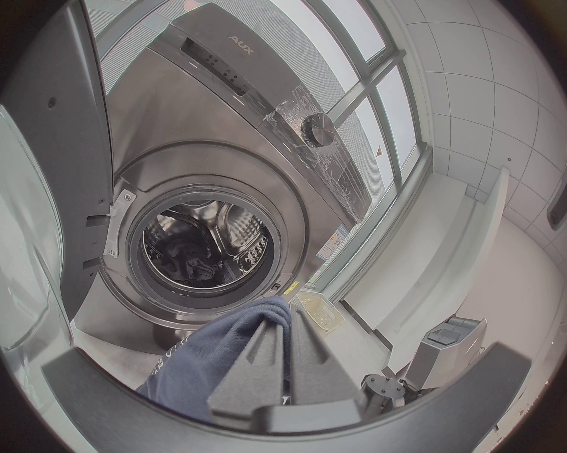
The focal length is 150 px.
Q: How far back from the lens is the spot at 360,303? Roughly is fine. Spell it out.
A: Two hundred twelve centimetres.
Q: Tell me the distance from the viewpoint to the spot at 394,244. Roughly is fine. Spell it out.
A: Two hundred twelve centimetres.
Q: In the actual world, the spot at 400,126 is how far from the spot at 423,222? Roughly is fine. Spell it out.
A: One hundred fifty-three centimetres.
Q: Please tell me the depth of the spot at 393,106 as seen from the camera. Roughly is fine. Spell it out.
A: One hundred seventeen centimetres.
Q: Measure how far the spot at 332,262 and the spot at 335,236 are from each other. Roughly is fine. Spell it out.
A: One hundred seventy-nine centimetres.
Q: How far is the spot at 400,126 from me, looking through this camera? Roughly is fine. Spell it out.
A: One hundred thirty-nine centimetres.
